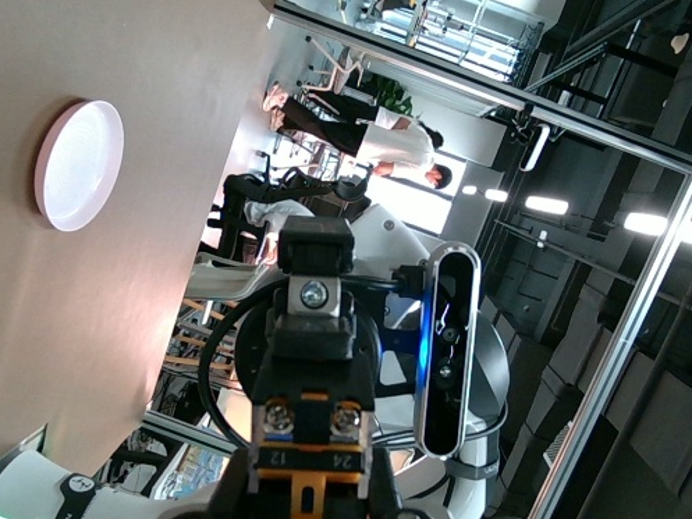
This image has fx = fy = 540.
[INFO] sensor-to-point column 449, row 356 distance: 0.263 meters.
[INFO] true distance point column 132, row 103 to point column 222, row 329: 0.649 meters.
[INFO] more remote of point column 163, row 192 and point column 132, row 103: Point column 163, row 192.
[INFO] farther from lens, point column 203, row 6 or point column 234, row 50: Point column 234, row 50.
[INFO] depth at point column 31, row 9: 0.558 meters.
[INFO] point column 222, row 329 distance from lens: 0.312 meters.
[INFO] point column 449, row 356 ↔ point column 203, row 6 distance: 0.914 meters.
